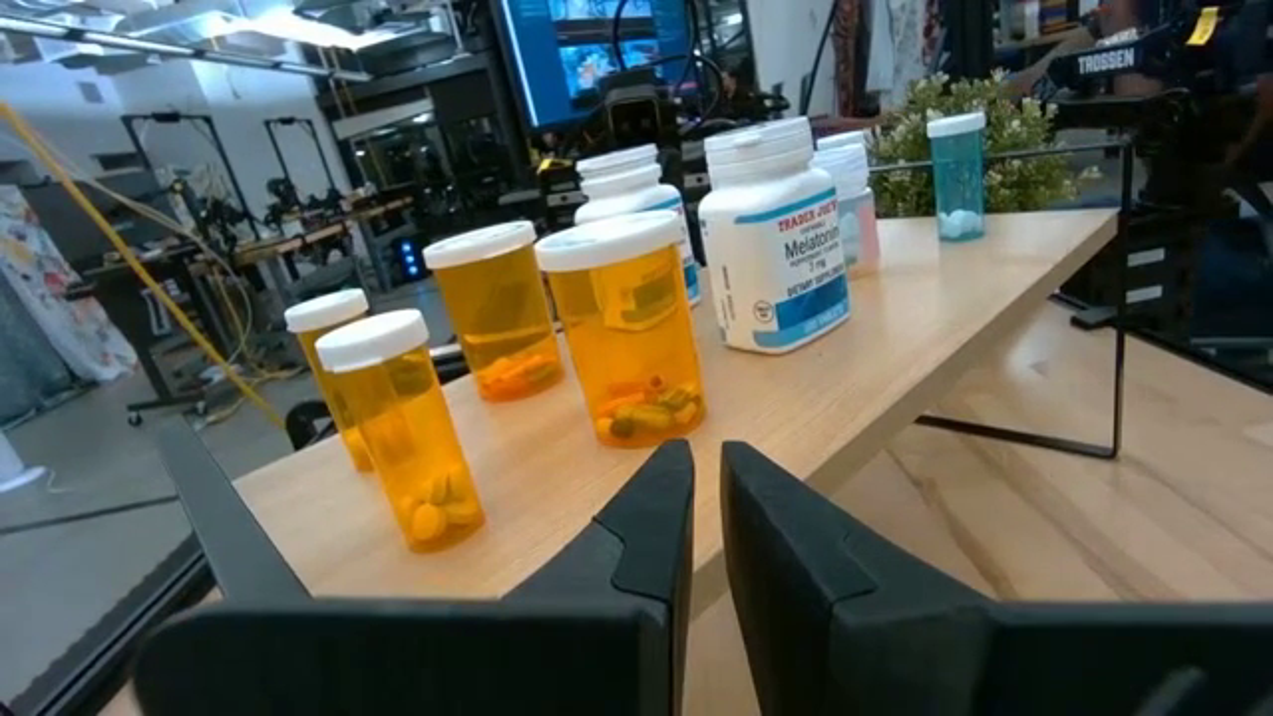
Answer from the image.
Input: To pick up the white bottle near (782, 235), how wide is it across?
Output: 2.1 inches.
